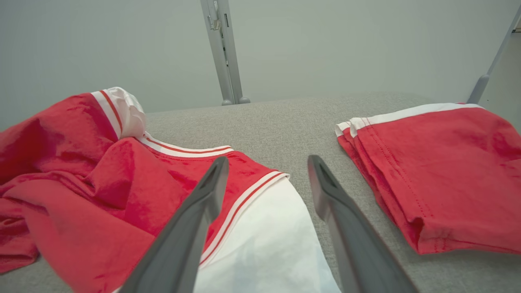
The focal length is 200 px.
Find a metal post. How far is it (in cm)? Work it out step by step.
Pixel: (221, 52)
Edge pixels: (212, 54), (235, 49)
Span in the image = √((235 - 212)² + (54 - 49)²) = 24 px
Real span ≈ 6.7 cm
Distance = focal length · real span / span in the image = 200 · 6.7 / 24 = 55.8 cm
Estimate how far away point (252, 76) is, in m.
0.620
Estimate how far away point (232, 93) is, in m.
0.646
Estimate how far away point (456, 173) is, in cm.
15.4
